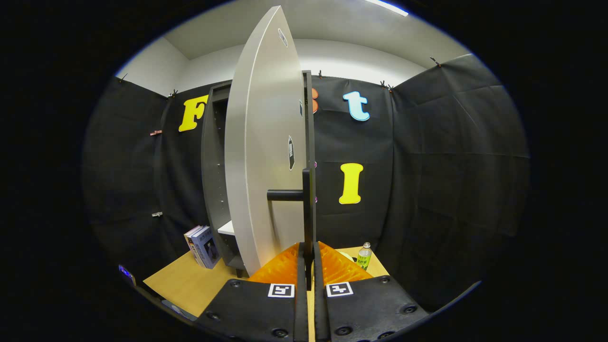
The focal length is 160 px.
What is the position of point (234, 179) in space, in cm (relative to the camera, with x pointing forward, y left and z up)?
(11.0, 5.5, -0.2)

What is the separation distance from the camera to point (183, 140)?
0.758 m

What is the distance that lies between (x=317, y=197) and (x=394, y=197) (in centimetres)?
53.2

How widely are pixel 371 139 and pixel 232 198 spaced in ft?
3.324

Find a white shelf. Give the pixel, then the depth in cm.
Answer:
(227, 228), 50.4 cm

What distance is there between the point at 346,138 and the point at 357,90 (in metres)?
0.451

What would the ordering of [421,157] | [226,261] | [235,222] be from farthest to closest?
[421,157] > [226,261] > [235,222]

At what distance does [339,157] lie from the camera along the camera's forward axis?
0.947 meters

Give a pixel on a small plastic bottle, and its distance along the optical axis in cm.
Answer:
[364,256], 54.0 cm

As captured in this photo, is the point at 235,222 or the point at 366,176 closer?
the point at 235,222

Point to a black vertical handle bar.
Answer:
(306,192)

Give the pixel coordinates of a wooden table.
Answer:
(185, 285)

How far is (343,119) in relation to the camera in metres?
0.932

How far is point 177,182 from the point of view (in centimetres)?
76.6

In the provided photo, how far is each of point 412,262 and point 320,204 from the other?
0.801 metres

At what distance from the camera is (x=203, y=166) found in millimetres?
422

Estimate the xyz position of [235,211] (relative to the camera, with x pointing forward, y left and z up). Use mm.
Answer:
(113, 57, -31)

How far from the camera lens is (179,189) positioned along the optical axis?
0.768 m

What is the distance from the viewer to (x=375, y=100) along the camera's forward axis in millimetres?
929

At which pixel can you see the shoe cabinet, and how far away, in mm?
[213, 156], 475 mm

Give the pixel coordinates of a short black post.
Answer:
(285,195)

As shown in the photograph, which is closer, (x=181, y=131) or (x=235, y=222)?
(x=235, y=222)

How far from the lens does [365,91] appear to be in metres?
0.923
